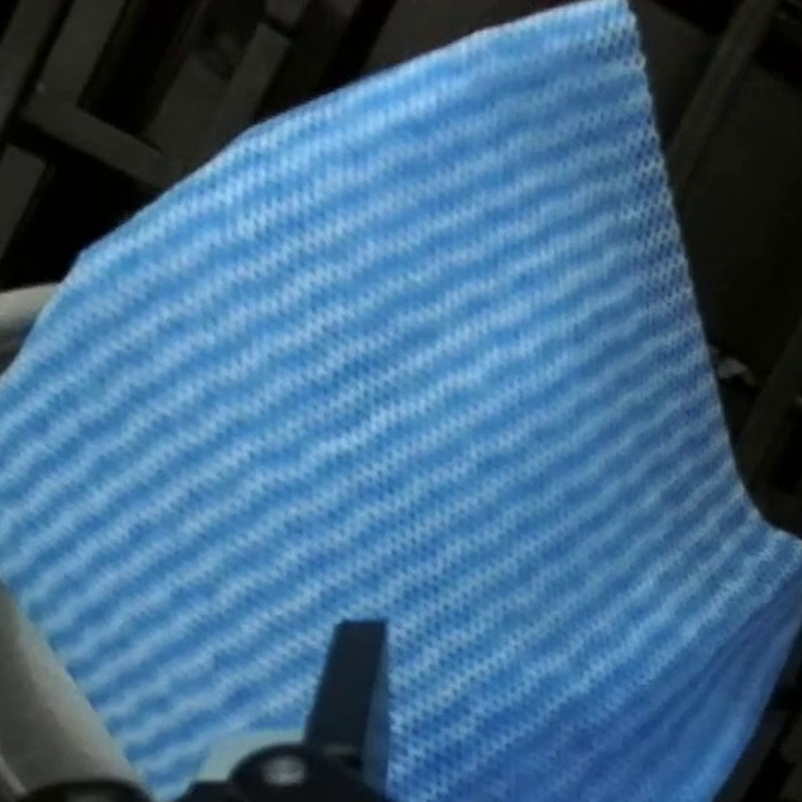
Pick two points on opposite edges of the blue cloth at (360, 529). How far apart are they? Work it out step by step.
Real size ≈ 13.6 cm
Edge pixels: (45, 635), (718, 410)
Size in the image = √((718 − 45)² + (635 − 410)²) = 710 px
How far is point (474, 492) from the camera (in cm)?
19.0
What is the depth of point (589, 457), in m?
0.20
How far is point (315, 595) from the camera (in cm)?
18.4
